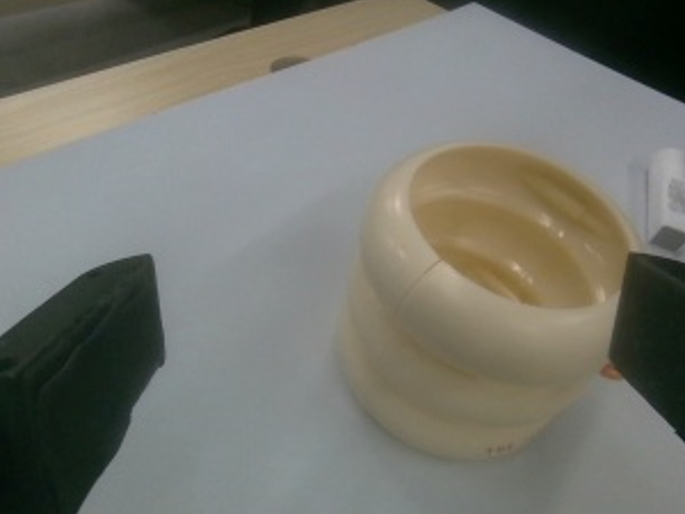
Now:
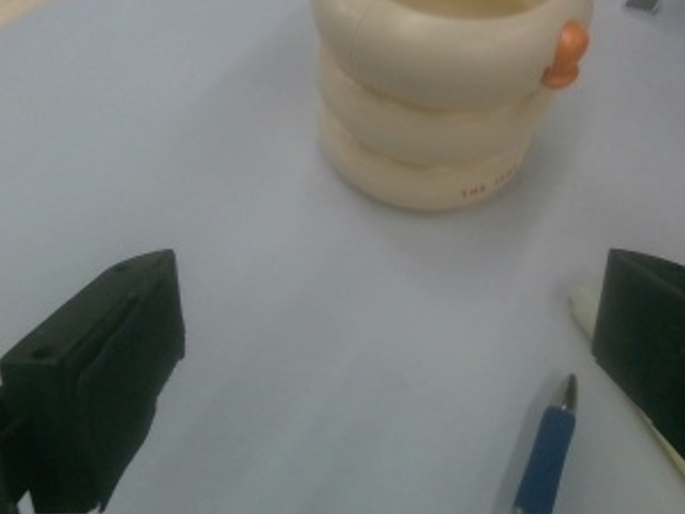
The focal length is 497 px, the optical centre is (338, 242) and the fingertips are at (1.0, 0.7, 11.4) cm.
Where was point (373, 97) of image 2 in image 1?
[411, 347]
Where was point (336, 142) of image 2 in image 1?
[356, 363]
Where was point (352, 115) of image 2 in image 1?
[381, 349]
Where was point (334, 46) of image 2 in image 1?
[380, 288]
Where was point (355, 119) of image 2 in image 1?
[382, 354]
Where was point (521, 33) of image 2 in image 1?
[577, 321]
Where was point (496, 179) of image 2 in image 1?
[523, 440]
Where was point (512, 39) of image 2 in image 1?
[567, 327]
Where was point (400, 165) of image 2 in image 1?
[422, 409]
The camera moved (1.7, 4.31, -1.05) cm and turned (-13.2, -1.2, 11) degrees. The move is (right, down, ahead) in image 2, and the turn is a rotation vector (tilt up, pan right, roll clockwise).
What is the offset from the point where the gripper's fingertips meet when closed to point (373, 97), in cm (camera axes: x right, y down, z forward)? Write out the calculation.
Same point in image 1: (411, 347)
Lens distortion: small
With the camera's turn undone = (411, 347) rotated by (13.2, 1.2, -11) degrees = (428, 215)
Disparity in y = 215 - 97 = 118 px
Pixels from centre = 215 - 242 = -27 px
Depth = (focal length * move down - pixels from centre * move ahead) / disparity = (497 * 4.31 - (-27) * (-1.05)) / 118 = (2142.07 - 28.35) / 118 = 2113.72 / 118 = 17.9 cm
Right of the camera = (x - centre x) * depth / focal length = (373 - 338) * 17.9 / 497 = 1.3 cm
Down from the camera = (y - centre y) * depth / focal length = (97 - 242) * 17.9 / 497 = -5.2 cm
Offset = (right, down, depth) - fingertips = (1.3, -5.2, 17.9) - (1.0, 0.7, 11.4) = (0.3, -5.9, 6.5) cm
Would closing now pinch that exact spot? no
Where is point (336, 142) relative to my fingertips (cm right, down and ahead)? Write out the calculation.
Same point in image 1: (356, 363)
Lens distortion: small
With the camera's turn undone = (356, 363) rotated by (13.2, 1.2, -11) degrees = (377, 241)
Disparity in y = 241 - 142 = 99 px
Pixels from centre = 241 - 242 = -1 px
Depth = (focal length * move down - pixels from centre * move ahead) / disparity = (497 * 4.31 - (-1) * (-1.05)) / 99 = (2142.07 - 1.05) / 99 = 2141.02 / 99 = 21.6 cm
Right of the camera = (x - centre x) * depth / focal length = (336 - 338) * 21.6 / 497 = -0.1 cm
Down from the camera = (y - centre y) * depth / focal length = (142 - 242) * 21.6 / 497 = -4.3 cm
Offset = (right, down, depth) - fingertips = (-0.1, -4.3, 21.6) - (1.0, 0.7, 11.4) = (-1.1, -5.0, 10.2) cm
Would closing now pinch that exact spot? no
